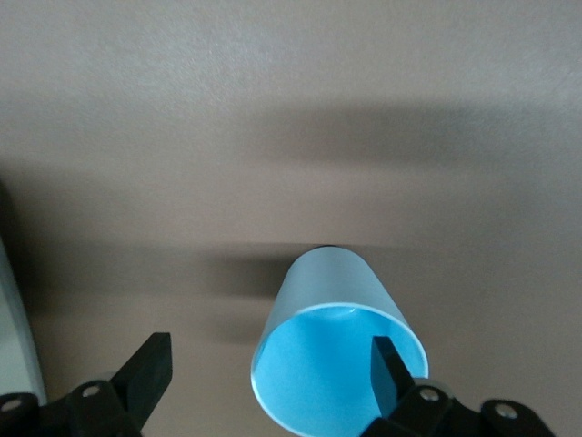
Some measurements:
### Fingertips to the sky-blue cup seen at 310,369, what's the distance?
5 cm

